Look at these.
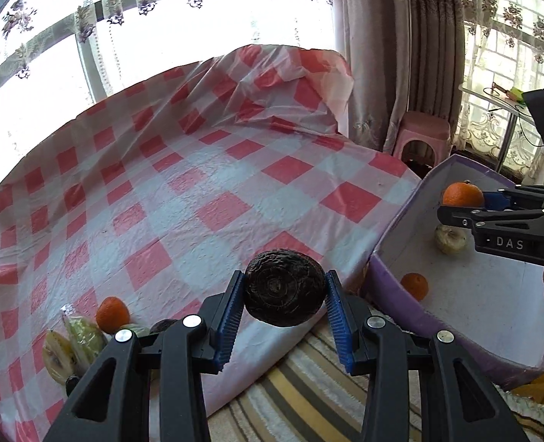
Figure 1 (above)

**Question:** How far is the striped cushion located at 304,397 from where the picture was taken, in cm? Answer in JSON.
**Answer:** {"answer_cm": 12.7}

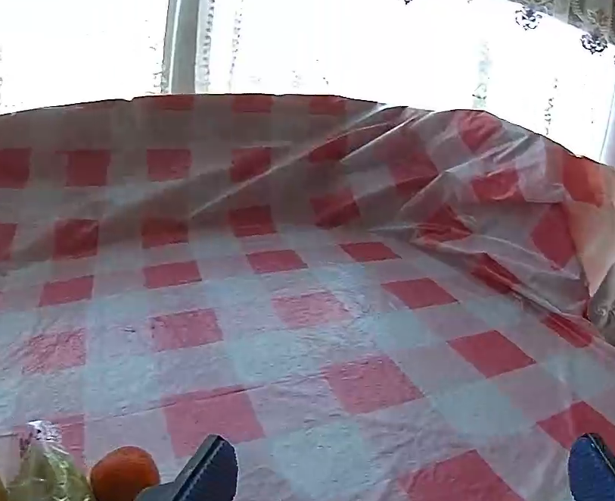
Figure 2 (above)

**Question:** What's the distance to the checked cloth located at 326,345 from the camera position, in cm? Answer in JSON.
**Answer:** {"answer_cm": 35.4}

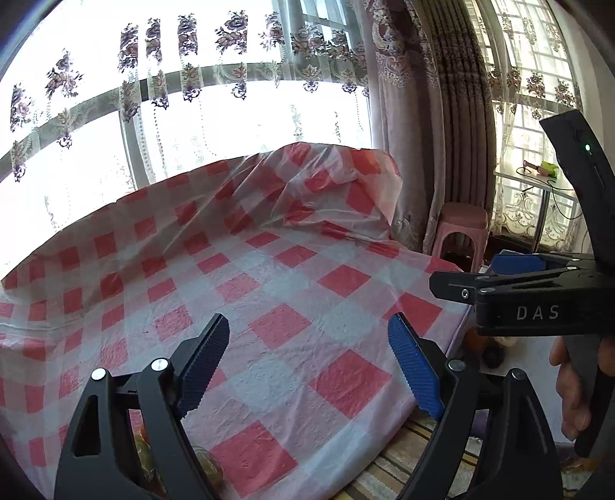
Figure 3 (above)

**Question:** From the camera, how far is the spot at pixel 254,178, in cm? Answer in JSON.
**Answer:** {"answer_cm": 52.1}

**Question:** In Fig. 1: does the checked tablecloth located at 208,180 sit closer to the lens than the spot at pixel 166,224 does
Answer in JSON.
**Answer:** {"answer": false}

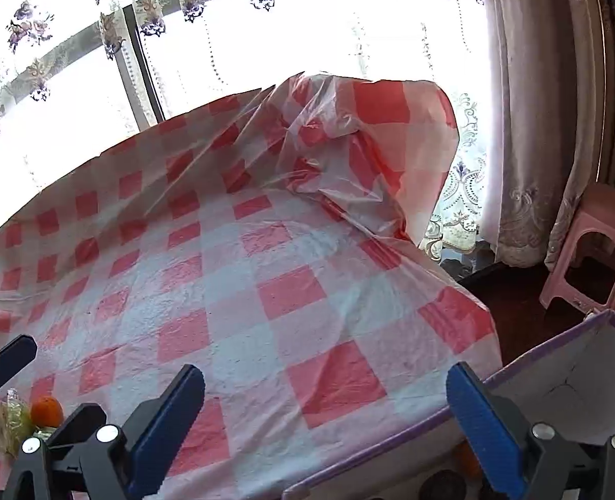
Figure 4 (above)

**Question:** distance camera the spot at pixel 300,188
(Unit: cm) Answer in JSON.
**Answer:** {"answer_cm": 44.1}

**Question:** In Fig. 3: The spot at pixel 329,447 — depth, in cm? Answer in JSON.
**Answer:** {"answer_cm": 13.9}

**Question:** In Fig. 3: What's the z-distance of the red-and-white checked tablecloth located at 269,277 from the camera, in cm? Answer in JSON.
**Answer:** {"answer_cm": 35.6}

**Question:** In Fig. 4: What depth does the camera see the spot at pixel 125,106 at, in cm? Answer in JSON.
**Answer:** {"answer_cm": 59.8}

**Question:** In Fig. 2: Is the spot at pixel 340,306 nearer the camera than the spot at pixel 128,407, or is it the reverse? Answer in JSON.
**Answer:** {"answer": "spot at pixel 128,407"}

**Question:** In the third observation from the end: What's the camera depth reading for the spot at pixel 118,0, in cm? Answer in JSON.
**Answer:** {"answer_cm": 64.2}

